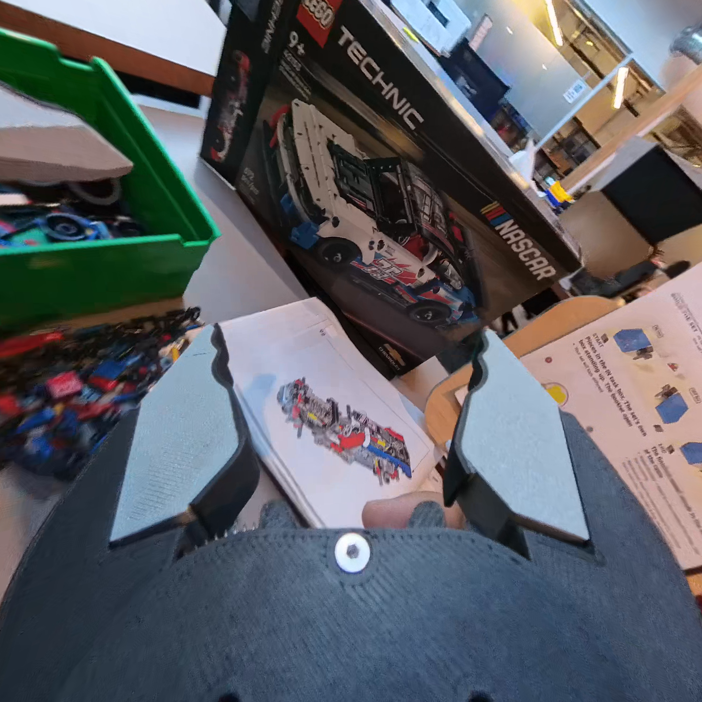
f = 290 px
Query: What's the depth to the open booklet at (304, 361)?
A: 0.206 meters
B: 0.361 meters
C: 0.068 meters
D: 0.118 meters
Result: B
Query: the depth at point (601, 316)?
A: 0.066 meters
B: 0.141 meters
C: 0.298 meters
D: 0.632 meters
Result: C
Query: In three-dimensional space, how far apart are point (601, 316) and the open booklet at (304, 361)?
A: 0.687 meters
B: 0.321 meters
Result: B
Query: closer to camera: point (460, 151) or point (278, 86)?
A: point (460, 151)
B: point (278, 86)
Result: A
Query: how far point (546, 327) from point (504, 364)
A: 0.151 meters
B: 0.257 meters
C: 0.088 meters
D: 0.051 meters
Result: B
